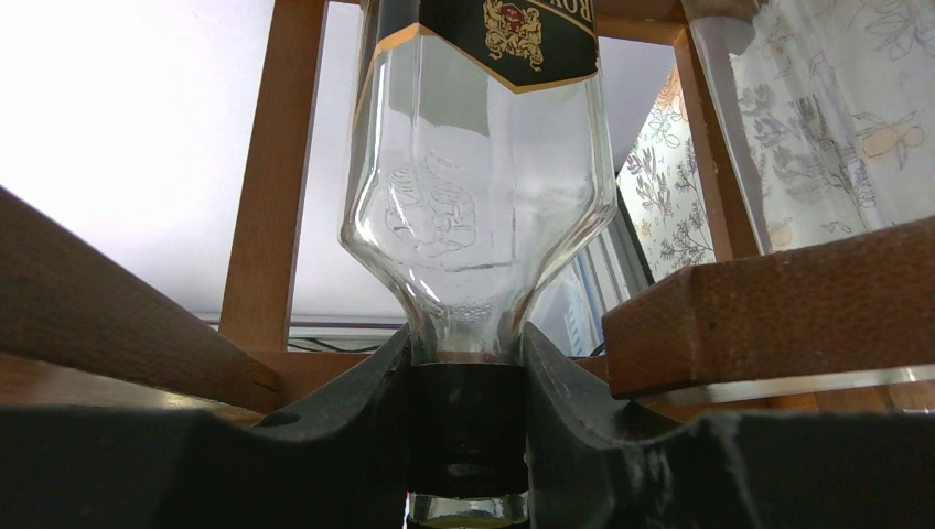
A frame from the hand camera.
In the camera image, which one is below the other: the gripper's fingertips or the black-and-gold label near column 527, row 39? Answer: the gripper's fingertips
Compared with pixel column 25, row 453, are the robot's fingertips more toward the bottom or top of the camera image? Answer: top
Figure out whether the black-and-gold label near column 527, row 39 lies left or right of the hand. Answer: right
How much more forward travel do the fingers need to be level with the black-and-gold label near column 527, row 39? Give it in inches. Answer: 1.2
